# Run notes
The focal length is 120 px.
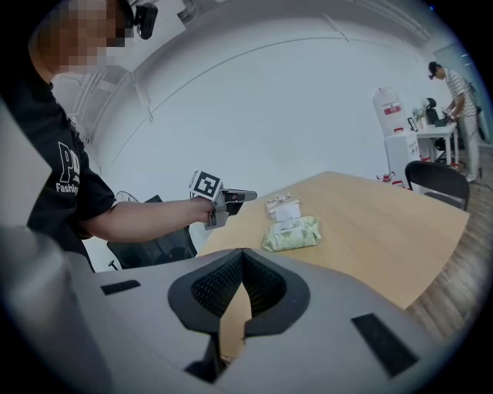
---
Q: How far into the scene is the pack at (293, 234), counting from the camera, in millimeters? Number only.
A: 337
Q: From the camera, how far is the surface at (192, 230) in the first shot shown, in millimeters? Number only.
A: 1306
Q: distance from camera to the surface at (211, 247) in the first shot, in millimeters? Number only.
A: 574
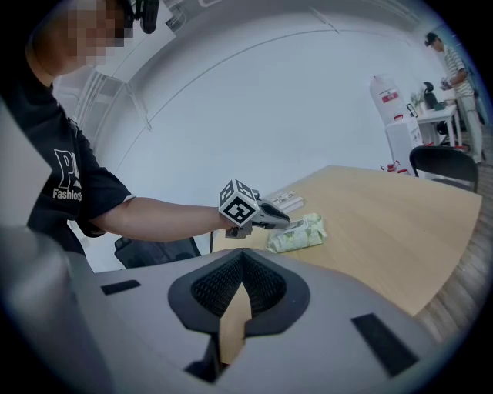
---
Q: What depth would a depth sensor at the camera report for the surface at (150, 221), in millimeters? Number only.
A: 224
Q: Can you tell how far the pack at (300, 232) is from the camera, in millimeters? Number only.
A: 307
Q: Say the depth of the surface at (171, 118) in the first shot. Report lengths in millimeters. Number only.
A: 992
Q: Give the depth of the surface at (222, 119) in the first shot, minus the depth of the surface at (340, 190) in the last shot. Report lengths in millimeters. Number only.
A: 484
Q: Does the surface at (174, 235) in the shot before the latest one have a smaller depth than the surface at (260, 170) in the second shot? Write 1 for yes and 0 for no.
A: 1
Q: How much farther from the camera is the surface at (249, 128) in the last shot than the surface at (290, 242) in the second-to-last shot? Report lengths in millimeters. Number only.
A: 593
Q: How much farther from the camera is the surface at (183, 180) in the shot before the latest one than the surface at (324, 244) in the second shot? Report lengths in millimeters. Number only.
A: 861
